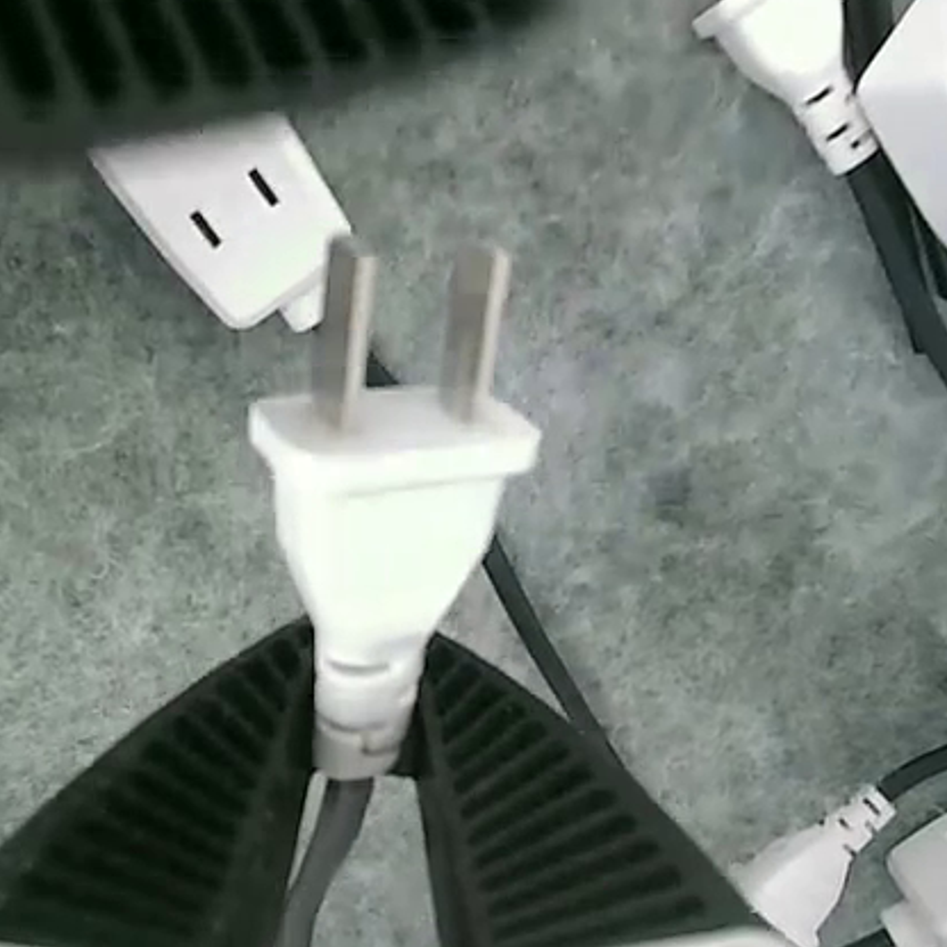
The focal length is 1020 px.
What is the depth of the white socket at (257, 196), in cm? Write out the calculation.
True span ≈ 2.9 cm
Endpoints: (169, 264), (310, 156)
Apparent span = √((310 - 169)² + (264 - 156)²) = 178 px
Depth = focal length · true span / apparent span = 1020 · 2.9 / 178 = 16.6 cm
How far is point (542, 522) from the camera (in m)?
0.21
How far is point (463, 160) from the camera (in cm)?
18.7
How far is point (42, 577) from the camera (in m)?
0.20
